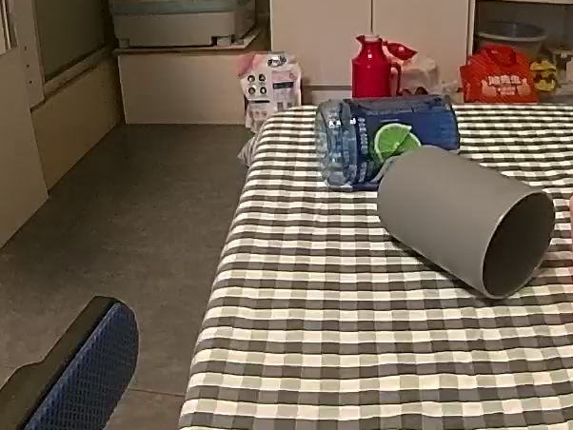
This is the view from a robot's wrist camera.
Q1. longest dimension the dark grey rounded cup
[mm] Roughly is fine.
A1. The length of the dark grey rounded cup is about 117 millimetres.

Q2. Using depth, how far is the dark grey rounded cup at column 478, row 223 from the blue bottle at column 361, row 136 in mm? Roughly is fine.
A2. Measured in 3D, the distance from the dark grey rounded cup at column 478, row 223 to the blue bottle at column 361, row 136 is 154 millimetres.

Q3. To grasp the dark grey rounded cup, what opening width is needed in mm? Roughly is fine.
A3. The dark grey rounded cup is roughly 67 millimetres across.

